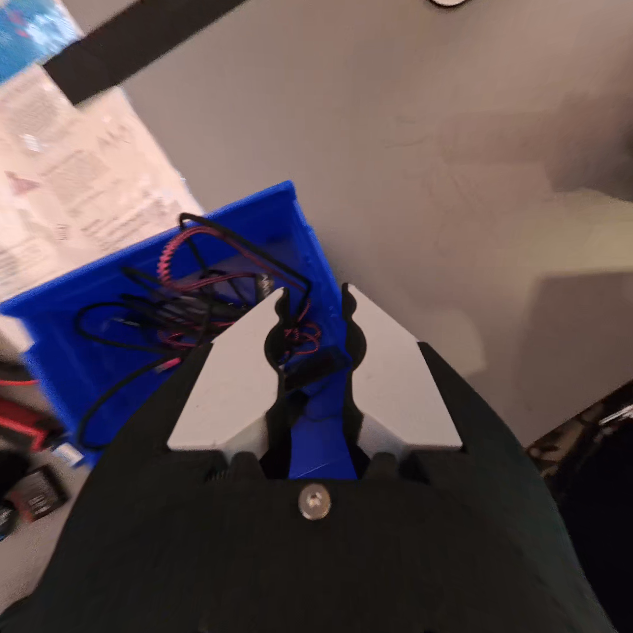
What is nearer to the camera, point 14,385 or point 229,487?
point 229,487

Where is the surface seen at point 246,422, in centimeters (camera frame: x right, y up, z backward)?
(-1.8, -2.7, -6.7)

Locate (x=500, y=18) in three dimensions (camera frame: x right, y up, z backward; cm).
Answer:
(18.5, 29.9, -26.7)

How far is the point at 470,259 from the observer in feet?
0.981

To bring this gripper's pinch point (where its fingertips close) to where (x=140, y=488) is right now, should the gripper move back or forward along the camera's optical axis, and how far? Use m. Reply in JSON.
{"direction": "back", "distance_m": 0.097}

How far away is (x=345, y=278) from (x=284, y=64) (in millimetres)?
216

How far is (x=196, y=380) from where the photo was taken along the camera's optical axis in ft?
0.258

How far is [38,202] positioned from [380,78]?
35.6 centimetres

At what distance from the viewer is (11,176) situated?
25.0 centimetres

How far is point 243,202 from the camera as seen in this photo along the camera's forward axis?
0.177 m

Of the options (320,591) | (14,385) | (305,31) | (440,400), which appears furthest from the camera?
(14,385)

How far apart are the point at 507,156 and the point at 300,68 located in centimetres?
23.4

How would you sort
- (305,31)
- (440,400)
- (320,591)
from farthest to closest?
(305,31) > (440,400) > (320,591)

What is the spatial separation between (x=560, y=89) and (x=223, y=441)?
0.445 metres

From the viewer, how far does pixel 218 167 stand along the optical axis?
0.266 metres

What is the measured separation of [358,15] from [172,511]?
1.293 feet

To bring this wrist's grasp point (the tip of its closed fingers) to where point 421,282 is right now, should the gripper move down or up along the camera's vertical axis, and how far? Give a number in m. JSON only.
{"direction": "up", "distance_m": 0.023}

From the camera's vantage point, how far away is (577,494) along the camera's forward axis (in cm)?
34.4

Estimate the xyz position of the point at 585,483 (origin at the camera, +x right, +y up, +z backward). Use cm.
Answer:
(34.8, -21.7, -34.5)

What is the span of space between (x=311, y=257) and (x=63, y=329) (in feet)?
0.660

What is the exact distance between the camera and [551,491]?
0.355 m

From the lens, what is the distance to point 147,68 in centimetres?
25.0

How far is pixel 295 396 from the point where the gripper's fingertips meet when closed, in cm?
17.8

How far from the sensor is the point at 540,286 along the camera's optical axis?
309mm

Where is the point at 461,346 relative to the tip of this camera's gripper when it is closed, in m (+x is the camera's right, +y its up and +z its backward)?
(0.170, -0.051, -0.161)

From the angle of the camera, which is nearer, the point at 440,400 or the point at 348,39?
the point at 440,400
